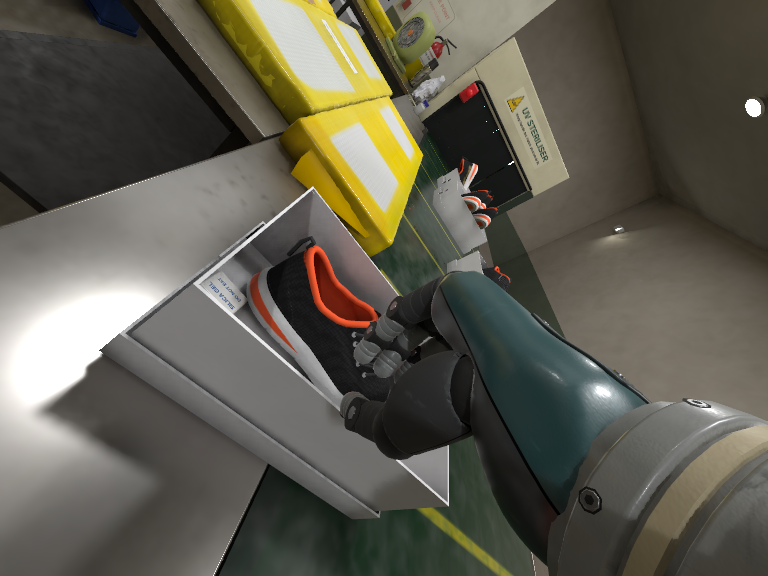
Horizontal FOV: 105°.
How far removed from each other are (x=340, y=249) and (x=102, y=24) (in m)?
1.71

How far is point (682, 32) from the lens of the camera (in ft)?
9.34

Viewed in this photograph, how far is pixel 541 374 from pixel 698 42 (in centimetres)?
453.3

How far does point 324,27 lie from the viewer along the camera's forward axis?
0.79 meters

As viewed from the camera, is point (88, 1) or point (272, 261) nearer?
point (272, 261)

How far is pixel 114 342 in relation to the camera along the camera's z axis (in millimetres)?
193

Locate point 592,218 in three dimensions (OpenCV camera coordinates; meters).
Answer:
(3.635, -1.212, 5.145)

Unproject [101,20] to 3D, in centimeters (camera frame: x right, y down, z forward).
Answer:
(-111.9, -105.9, 116.9)

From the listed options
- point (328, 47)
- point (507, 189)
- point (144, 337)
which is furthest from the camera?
point (507, 189)

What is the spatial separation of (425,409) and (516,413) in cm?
3.3

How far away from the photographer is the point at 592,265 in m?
4.46

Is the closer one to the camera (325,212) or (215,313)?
(215,313)

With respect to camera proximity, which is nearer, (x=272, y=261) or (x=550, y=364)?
(x=550, y=364)

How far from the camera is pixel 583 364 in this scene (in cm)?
7.6

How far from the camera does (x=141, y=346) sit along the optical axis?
19.3 centimetres

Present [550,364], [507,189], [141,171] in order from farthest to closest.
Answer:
[507,189] > [141,171] > [550,364]

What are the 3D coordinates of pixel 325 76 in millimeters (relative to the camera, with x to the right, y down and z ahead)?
(-126, -455, 635)

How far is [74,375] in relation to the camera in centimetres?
18.8

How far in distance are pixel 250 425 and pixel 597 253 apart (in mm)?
5571

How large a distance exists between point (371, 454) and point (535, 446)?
0.638 ft

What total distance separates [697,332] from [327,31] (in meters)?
4.11

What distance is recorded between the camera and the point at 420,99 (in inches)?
81.37

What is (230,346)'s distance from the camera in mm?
181
